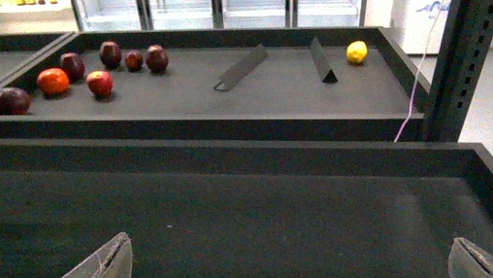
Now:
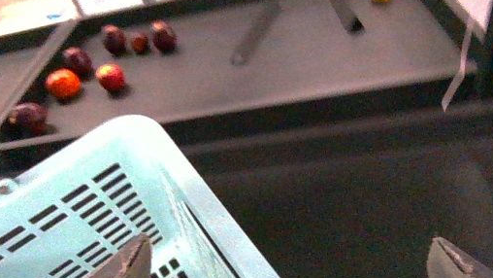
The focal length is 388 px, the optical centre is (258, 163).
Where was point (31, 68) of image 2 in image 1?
[25, 63]
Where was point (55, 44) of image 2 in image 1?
[54, 48]
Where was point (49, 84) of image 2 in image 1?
[39, 78]
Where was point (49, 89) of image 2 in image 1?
[38, 83]
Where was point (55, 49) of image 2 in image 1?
[53, 52]
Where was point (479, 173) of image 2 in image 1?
[416, 201]
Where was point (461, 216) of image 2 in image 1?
[394, 231]
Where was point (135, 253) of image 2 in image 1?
on the gripper
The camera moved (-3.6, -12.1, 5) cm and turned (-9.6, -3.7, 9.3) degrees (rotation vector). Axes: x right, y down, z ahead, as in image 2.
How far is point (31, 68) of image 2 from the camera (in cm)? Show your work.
Match in image 1: (25, 63)
Lens distortion: small
Corrected for the turn = (25, 63) rotated by (9.6, 3.7, -9.3) degrees = (29, 34)
Parallax in y = 34 - 68 = -34 px
Pixels from centre = 34 - 163 = -129 px
Depth = (focal length * move down - pixels from centre * move ahead) / parallax = (388 * (-12.1) - (-129) * 5) / (-34) = (-4694.8 - (-645)) / (-34) = -4049.8 / (-34) = 119.1 cm
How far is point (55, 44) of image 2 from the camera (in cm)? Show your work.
Match in image 1: (54, 48)
Lens distortion: small
Corrected for the turn = (54, 48) rotated by (9.6, 3.7, -9.3) degrees = (53, 13)
Parallax in y = 13 - 44 = -31 px
Pixels from centre = 13 - 163 = -150 px
Depth = (focal length * move down - pixels from centre * move ahead) / parallax = (388 * (-12.1) - (-150) * 5) / (-31) = (-4694.8 - (-750)) / (-31) = -3944.8 / (-31) = 127.3 cm
